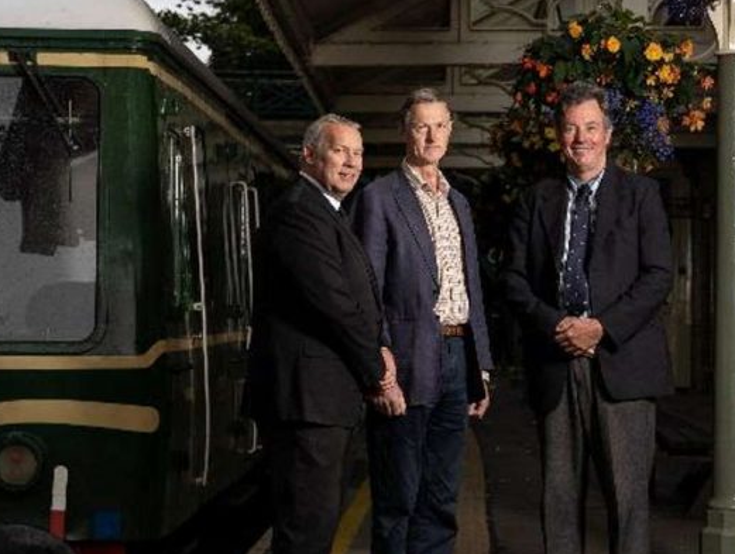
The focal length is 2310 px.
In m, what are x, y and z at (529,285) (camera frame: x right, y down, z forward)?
(0.58, 0.03, 8.23)

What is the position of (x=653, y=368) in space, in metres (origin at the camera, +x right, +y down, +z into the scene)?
(0.99, 0.32, 8.02)

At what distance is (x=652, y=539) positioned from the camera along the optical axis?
1203cm

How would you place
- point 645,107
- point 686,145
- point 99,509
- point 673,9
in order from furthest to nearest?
point 686,145 → point 645,107 → point 673,9 → point 99,509

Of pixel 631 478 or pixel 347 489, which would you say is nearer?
pixel 631 478

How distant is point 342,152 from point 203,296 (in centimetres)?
226

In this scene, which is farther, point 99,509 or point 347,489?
point 347,489

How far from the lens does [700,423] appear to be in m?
22.5

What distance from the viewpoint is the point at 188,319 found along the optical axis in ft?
29.2

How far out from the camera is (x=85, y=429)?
775 centimetres

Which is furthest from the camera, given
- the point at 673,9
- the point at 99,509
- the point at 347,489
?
the point at 347,489

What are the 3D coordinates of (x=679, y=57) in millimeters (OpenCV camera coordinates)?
(1582, -1117, 11772)

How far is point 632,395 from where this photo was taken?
7965 mm

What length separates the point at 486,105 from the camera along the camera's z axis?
25157 mm

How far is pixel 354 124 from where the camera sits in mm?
7622

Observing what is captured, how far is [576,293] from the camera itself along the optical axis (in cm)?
807

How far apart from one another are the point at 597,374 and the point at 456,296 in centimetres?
55

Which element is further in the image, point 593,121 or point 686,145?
point 686,145

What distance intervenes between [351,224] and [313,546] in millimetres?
1230

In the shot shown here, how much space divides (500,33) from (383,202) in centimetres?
1317

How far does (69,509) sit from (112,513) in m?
0.14

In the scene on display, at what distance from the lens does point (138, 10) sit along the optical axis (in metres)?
8.10

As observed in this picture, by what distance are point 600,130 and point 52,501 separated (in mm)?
2269
